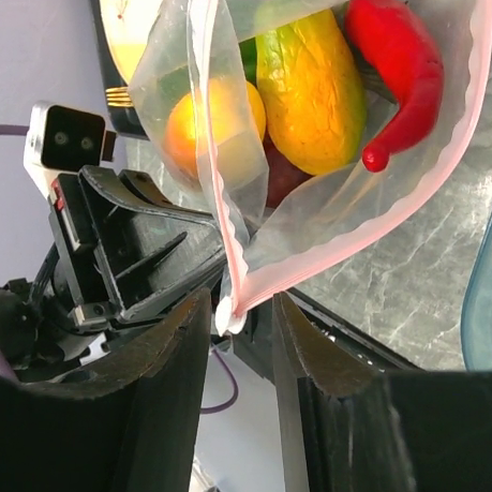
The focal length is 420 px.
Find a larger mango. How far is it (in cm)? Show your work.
Pixel: (309, 84)
Opposite edges: (285, 25), (338, 168)
Size in the image = sqrt((338 - 285)**2 + (168 - 25)**2) = 153 px
True size ~ 8.2 cm
Depth = focal length * true size / size in the image = 420 * 8.2 / 153 = 22.5 cm
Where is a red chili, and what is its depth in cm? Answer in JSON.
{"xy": [390, 35], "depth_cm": 20.8}
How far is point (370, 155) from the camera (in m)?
0.177
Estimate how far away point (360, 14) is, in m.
0.225
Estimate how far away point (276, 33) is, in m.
0.226
